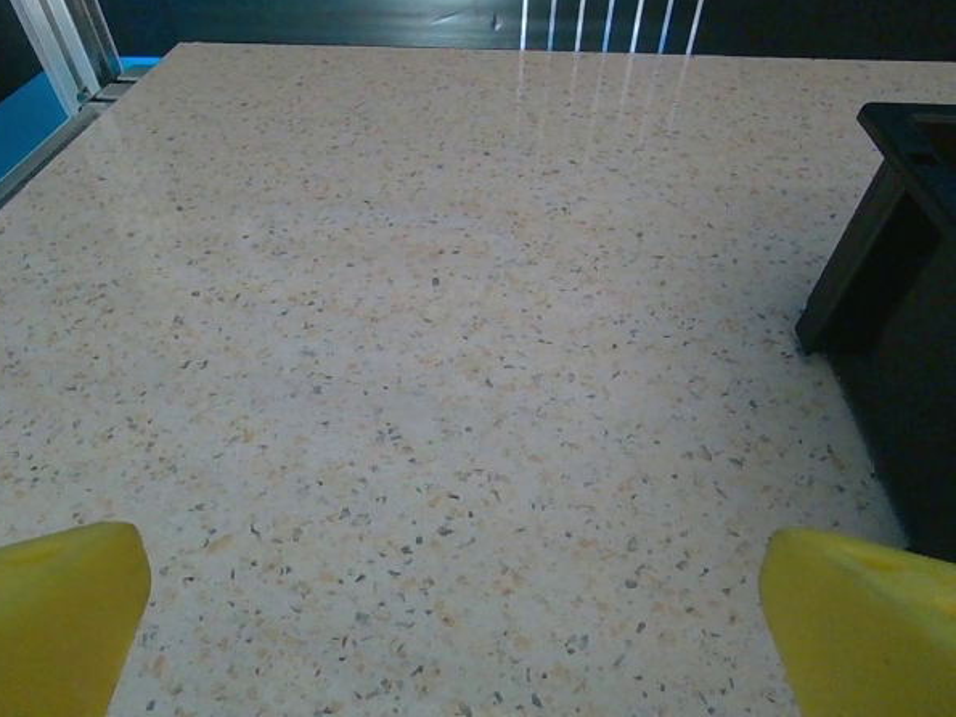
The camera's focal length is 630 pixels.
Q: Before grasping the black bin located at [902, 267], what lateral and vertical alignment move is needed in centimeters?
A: 13.1cm to the right, 0.7cm up.
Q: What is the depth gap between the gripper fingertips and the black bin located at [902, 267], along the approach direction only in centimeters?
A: 10.3cm.
